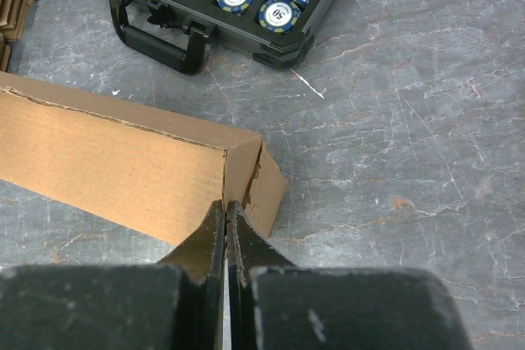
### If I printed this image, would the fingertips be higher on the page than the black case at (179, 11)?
No.

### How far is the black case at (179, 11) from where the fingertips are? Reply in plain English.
My estimate: 0.283 meters.

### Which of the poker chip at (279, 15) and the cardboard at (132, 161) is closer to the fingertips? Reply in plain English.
The cardboard, it's closer.

